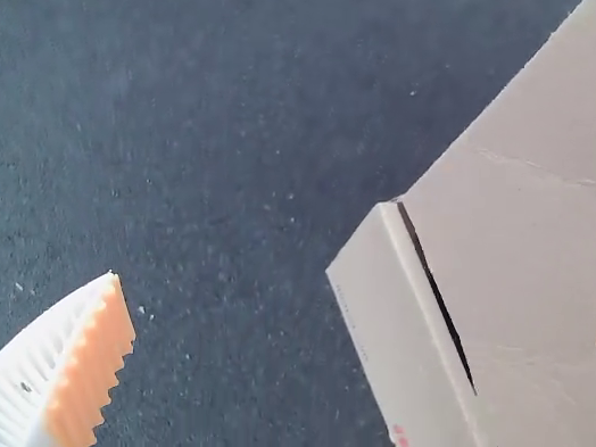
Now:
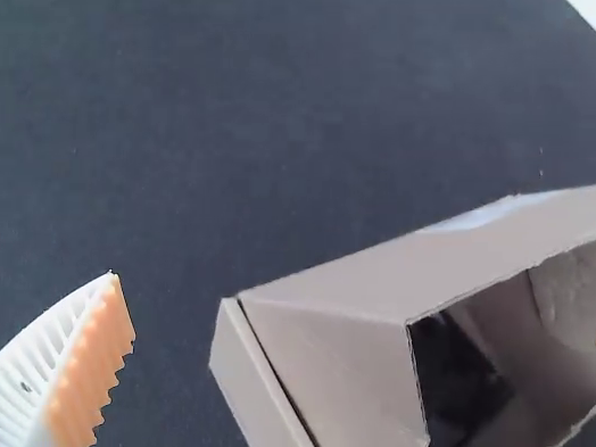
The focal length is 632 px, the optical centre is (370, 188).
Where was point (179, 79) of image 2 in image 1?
out of view
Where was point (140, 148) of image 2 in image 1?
out of view
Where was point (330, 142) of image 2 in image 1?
[495, 14]
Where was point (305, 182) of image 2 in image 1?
[466, 57]
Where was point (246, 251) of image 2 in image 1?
[392, 135]
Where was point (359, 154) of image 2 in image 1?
[528, 32]
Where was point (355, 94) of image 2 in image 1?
out of view
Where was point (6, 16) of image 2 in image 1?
out of view
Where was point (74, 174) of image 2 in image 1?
[176, 24]
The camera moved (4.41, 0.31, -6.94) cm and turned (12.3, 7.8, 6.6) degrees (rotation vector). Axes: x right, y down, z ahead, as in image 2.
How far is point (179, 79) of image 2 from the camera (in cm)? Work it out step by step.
Match in image 1: out of view, so can't triangulate
Estimated depth ≈ 42.6 cm
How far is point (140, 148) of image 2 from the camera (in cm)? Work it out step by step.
Match in image 1: out of view, so can't triangulate
Estimated depth ≈ 38.3 cm
